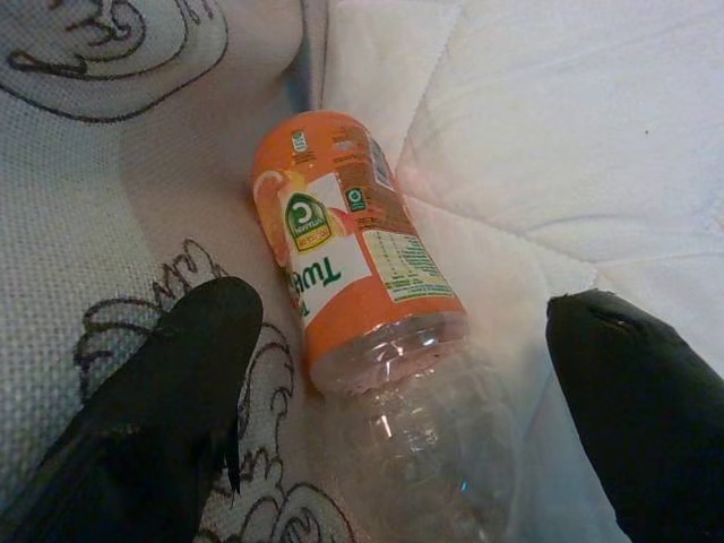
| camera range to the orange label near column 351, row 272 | 12.8 centimeters |
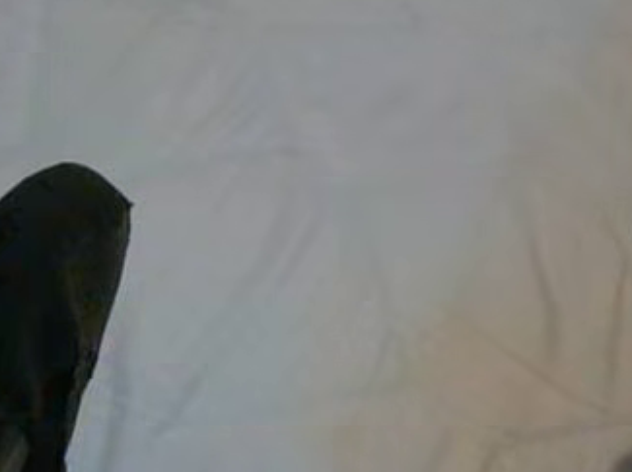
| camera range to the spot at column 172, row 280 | 29.7 centimeters |
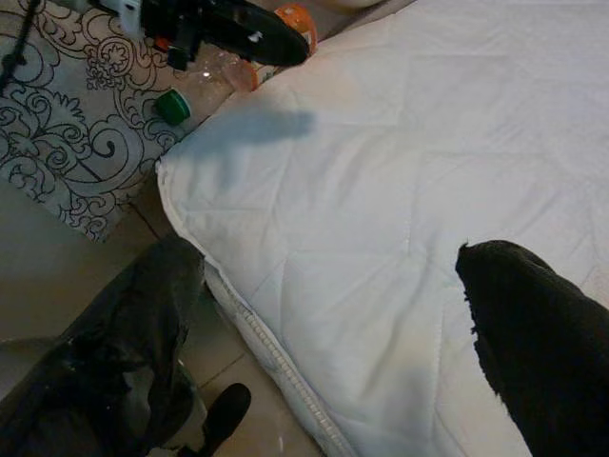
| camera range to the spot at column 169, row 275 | 8.2 centimeters |
